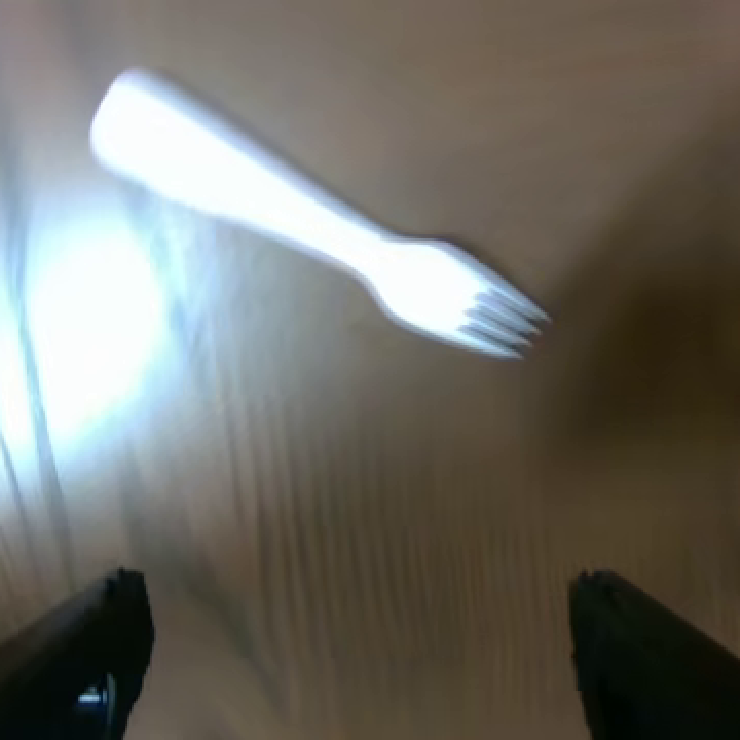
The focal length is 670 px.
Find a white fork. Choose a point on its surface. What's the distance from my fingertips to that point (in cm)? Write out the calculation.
Where the fingertips would meet: at (346, 607), depth ≈ 9.5 cm
White fork: at (163, 140), depth ≈ 22.6 cm
Forward = object depth - fingertip depth = 22.6 - 9.5 = 13.1 cm
Right of the fingertips ≈ -6.3 cm
Down from the fingertips ≈ -11.2 cm
Total distance = √(forward² + right² + down²) = √(13.1² + (-6.3)² + (-11.2)²) = 18.4 cm
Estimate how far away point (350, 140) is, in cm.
22.1
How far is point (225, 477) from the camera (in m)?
0.257
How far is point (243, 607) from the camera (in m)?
0.271
